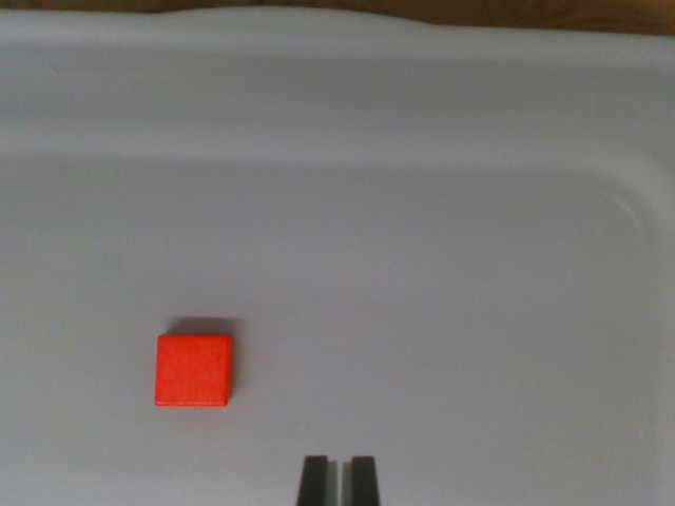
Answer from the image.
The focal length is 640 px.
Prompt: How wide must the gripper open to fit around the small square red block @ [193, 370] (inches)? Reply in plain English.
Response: From the image, the width of the small square red block @ [193, 370] is estimated at 1.8 in.

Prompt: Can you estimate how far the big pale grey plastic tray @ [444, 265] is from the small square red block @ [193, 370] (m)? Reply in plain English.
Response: Going straight from the small square red block @ [193, 370] to the big pale grey plastic tray @ [444, 265] covers 0.178 m.

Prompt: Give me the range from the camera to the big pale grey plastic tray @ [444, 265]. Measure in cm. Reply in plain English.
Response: The distance from the camera to the big pale grey plastic tray @ [444, 265] is 43.6 cm.

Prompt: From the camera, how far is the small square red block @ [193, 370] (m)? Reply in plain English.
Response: Measured from the camera, the small square red block @ [193, 370] is 0.405 m away.

